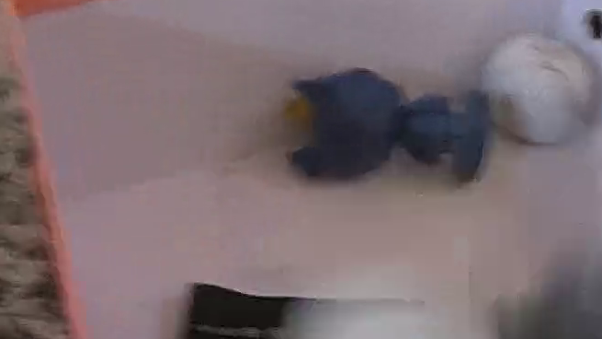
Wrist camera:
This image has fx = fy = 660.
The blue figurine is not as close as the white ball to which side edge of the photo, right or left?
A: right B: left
A
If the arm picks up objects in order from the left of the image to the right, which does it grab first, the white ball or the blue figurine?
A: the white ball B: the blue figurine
B
